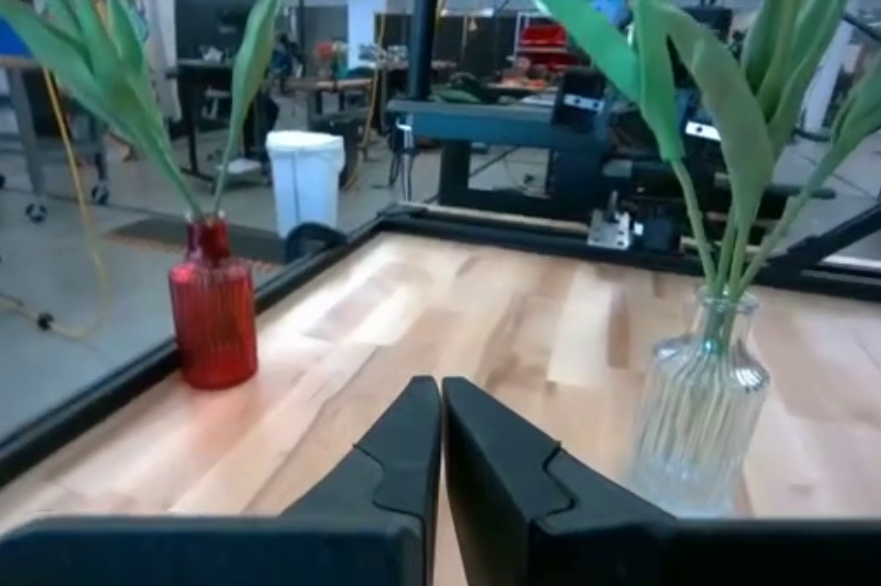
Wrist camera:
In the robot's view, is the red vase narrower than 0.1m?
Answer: Yes.
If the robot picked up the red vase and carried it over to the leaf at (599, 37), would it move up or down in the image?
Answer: Up.
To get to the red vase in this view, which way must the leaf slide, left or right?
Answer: Left.
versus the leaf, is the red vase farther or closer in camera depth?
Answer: Farther.
